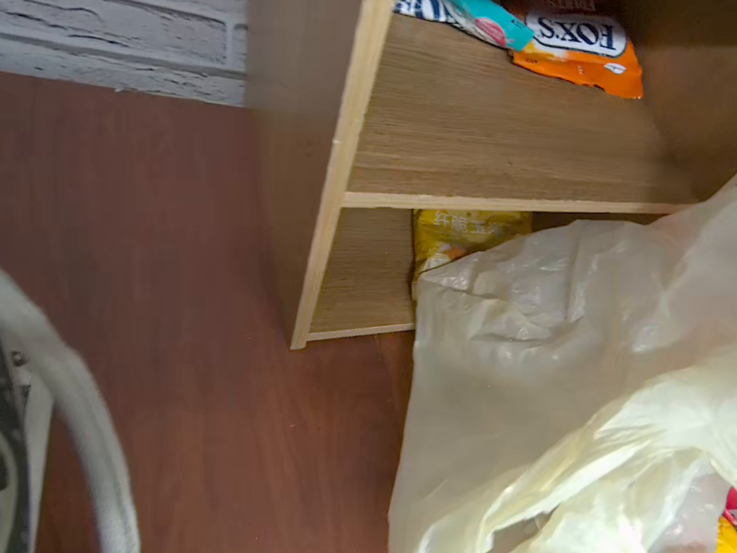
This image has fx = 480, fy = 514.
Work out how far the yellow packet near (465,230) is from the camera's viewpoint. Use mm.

~477 mm

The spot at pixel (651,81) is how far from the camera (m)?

~0.414 m

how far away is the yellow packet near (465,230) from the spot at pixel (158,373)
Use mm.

~282 mm

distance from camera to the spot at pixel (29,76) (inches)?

~20.3 in

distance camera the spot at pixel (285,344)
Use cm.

~41.0 cm

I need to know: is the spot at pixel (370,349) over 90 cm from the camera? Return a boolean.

false

